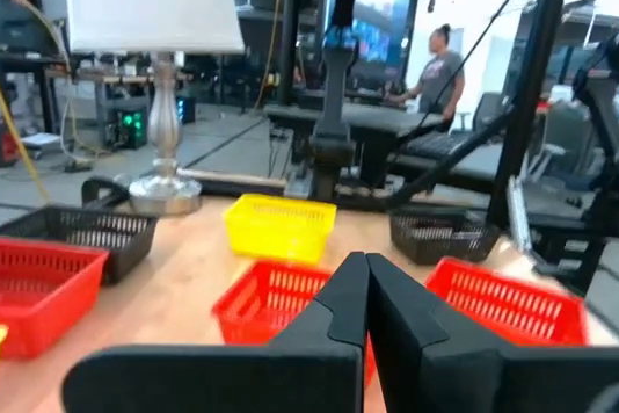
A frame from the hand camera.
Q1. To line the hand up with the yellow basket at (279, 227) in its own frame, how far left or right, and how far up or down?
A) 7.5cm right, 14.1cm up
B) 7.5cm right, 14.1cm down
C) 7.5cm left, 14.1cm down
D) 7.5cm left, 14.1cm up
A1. C

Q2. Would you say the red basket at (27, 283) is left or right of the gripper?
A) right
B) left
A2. B

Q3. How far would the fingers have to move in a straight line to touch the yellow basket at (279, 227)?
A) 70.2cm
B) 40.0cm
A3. B

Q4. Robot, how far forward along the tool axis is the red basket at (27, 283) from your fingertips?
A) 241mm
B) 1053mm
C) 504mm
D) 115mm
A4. A

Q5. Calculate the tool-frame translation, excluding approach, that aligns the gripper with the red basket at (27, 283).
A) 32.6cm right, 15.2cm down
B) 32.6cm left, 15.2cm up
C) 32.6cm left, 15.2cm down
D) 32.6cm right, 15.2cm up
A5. C

